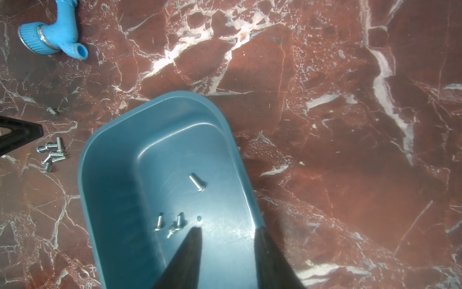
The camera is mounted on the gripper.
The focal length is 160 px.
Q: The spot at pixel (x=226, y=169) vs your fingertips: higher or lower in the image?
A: Higher
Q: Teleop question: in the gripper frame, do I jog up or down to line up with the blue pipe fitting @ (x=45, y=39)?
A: Up
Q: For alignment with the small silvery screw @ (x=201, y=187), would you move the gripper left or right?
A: Left
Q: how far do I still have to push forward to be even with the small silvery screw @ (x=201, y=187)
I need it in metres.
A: Approx. 0.093 m
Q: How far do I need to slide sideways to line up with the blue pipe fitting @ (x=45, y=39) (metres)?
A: Left: 0.265 m
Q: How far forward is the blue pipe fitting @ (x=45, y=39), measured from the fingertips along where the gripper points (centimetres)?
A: Approx. 20.6 cm
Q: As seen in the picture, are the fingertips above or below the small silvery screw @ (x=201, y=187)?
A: Below
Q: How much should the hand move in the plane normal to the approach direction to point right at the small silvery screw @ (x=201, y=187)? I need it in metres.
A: Left: 0.033 m, down: 0.047 m
